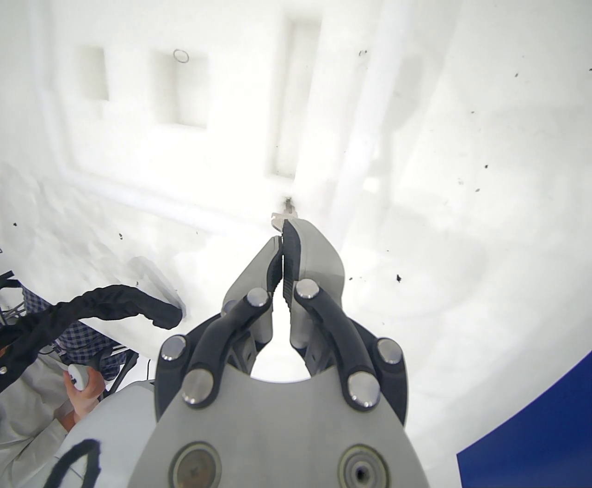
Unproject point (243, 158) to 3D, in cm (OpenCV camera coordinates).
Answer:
(-3.2, -5.6, 16.0)

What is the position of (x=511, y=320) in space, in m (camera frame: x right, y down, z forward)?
(0.199, 0.074, 0.177)

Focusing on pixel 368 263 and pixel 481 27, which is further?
pixel 368 263

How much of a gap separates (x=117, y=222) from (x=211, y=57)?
0.249m

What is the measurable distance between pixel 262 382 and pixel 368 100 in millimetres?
139

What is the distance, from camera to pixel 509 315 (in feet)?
0.578

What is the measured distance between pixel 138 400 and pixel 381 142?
64.9 cm

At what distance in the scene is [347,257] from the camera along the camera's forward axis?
7.96 inches

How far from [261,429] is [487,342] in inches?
9.82

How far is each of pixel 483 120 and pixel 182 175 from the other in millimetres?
220

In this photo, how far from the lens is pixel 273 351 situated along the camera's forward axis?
299 mm

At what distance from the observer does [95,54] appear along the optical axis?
163 millimetres

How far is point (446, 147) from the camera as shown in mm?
142

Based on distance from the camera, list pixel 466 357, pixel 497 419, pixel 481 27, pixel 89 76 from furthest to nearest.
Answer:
1. pixel 497 419
2. pixel 466 357
3. pixel 89 76
4. pixel 481 27

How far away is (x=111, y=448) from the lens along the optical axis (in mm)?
369

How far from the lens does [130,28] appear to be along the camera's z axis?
0.470ft

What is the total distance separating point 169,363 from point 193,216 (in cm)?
14.0

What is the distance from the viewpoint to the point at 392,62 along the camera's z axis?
0.348 feet

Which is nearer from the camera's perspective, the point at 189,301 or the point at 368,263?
the point at 368,263

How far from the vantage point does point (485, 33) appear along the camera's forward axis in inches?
4.29

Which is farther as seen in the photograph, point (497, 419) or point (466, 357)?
point (497, 419)

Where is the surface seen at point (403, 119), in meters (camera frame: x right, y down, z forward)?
(0.079, -0.079, 0.143)

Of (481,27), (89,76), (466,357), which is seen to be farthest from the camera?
(466,357)
